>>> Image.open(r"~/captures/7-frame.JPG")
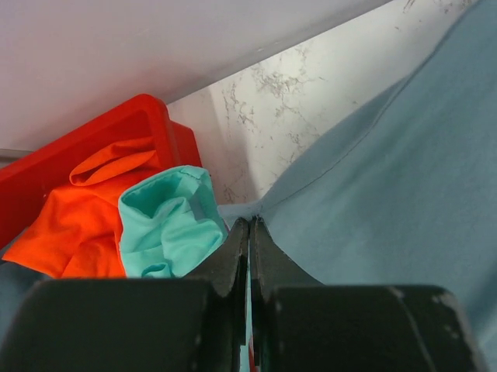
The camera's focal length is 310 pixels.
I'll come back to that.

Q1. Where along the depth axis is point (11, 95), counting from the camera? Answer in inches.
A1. 10.4 inches.

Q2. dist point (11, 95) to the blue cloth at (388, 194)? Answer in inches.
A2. That's roughly 13.0 inches.

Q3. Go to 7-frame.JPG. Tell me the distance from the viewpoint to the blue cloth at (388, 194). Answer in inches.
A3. Approximately 9.5 inches.

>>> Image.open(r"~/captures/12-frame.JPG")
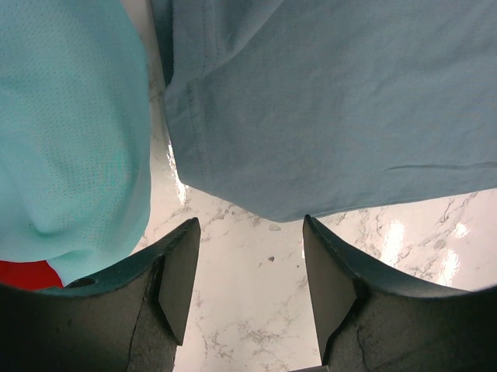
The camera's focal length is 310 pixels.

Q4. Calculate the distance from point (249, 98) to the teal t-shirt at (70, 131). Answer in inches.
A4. The distance is about 4.4 inches.

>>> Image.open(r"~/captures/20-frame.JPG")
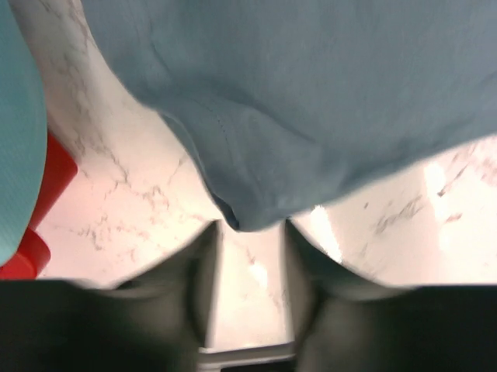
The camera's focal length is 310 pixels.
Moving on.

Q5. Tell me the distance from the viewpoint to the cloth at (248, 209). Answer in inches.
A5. Approximately 6.9 inches.

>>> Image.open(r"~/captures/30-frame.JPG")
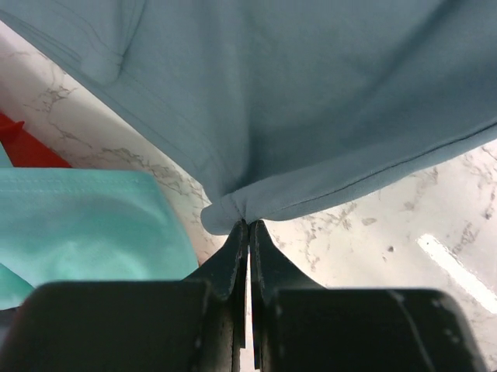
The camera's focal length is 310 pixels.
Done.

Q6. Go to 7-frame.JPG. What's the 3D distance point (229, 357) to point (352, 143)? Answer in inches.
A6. About 8.4 inches, straight-line.

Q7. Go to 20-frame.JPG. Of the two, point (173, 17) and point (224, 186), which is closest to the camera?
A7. Point (173, 17) is in front.

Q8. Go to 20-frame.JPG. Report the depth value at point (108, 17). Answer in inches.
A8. Close to 5.4 inches.

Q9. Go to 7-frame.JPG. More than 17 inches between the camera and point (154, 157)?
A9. Nope.

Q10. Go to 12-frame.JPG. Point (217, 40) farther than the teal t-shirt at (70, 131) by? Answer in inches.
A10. My estimate is 2.5 inches.

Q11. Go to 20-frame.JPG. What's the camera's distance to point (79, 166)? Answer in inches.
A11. 7.7 inches or so.

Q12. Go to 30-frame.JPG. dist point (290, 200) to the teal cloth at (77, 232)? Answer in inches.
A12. About 4.9 inches, straight-line.

